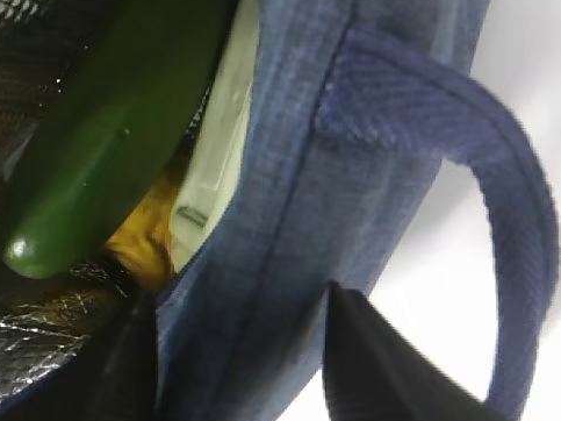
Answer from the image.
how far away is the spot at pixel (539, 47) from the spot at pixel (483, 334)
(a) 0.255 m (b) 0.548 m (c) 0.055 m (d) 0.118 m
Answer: (d)
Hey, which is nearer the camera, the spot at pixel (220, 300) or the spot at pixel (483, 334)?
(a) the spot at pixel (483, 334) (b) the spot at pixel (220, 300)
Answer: (b)
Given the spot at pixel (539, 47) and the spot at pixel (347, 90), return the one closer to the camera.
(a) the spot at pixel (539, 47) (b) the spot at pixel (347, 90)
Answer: (b)
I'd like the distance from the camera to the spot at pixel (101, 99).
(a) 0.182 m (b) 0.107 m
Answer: (a)
